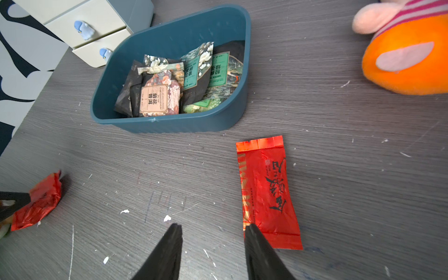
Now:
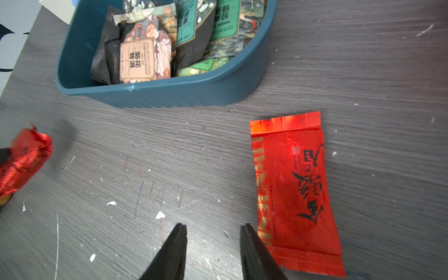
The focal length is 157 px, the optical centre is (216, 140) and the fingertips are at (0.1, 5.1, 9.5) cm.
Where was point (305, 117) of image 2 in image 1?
[273, 139]
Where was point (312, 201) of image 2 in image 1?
[279, 197]
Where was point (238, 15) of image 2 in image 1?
[226, 72]
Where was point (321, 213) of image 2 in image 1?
[285, 205]
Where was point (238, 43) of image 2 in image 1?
[226, 90]
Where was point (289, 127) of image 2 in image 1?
[263, 146]
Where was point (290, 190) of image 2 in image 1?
[264, 190]
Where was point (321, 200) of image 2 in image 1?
[284, 195]
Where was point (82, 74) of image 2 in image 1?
[108, 108]
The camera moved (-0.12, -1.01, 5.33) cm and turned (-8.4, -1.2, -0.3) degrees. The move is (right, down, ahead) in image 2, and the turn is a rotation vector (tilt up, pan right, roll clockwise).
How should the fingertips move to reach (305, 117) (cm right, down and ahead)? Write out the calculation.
In image 1: (273, 139)
Lens distortion: small
Without the rotation = (273, 139) rotated by (8.4, 1.2, 0.3) degrees = (278, 116)
Shift in x = 278 - 305 = -27 px
Pixels from centre = 278 - 216 = 62 px
Depth = (focal length * move right - pixels from centre * move ahead) / shift = (157 * (-0.12) - 62 * 5.33) / (-27) = (-18.84 - 330.46) / (-27) = -349.3 / (-27) = 12.9 cm
Right of the camera = (x - centre x) * depth / focal length = (305 - 216) * 12.9 / 157 = 7.3 cm
Down from the camera = (y - centre y) * depth / focal length = (117 - 140) * 12.9 / 157 = -1.9 cm
Offset = (right, down, depth) - fingertips = (7.3, -1.9, 12.9) - (0.1, 5.1, 9.5) = (7.2, -7.0, 3.4) cm
Between the fingers? no
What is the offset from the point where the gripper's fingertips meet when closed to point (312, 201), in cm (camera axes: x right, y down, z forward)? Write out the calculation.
In image 1: (279, 197)
Lens distortion: small
Without the rotation = (279, 197) rotated by (8.4, 1.2, 0.3) degrees = (280, 173)
Shift in x = 280 - 312 = -32 px
Pixels from centre = 280 - 216 = 64 px
Depth = (focal length * move right - pixels from centre * move ahead) / shift = (157 * (-0.12) - 64 * 5.33) / (-32) = (-18.84 - 341.12) / (-32) = -359.96 / (-32) = 11.2 cm
Right of the camera ~ 6.9 cm
Down from the camera ~ 4.0 cm
Offset = (right, down, depth) - fingertips = (6.9, 4.0, 11.2) - (0.1, 5.1, 9.5) = (6.8, -1.1, 1.7) cm
Between the fingers? no
